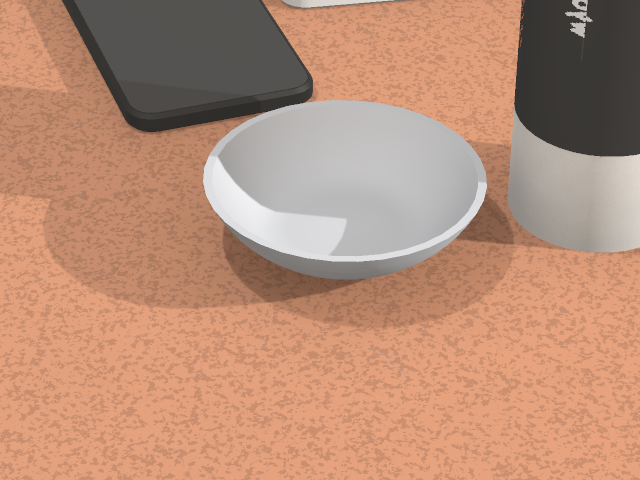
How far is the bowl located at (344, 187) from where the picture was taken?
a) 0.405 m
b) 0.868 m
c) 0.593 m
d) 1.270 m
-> b
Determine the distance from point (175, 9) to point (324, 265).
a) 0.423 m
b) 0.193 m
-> b
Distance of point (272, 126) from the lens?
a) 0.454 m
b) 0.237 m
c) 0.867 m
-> c
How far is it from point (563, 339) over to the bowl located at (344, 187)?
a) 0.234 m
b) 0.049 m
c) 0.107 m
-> c
